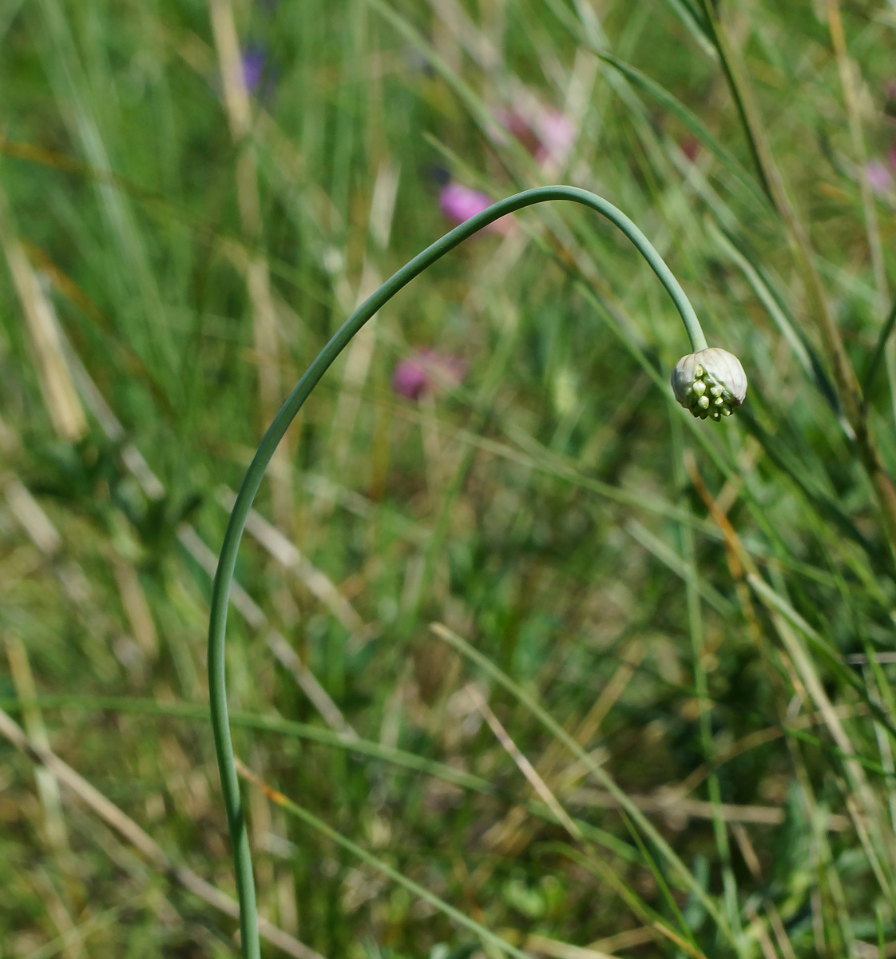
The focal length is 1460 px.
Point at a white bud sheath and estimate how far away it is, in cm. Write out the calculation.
Pixel: (710, 380)
Opposite edges: (672, 376), (746, 389)
Size in the image = sqrt((746 - 672)^2 + (389 - 376)^2) = 75 px
Physical size ≈ 1.5 cm
Depth = focal length * physical size / size in the image = 1460 * 1.5 / 75 = 29.2 cm
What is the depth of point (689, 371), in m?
0.291
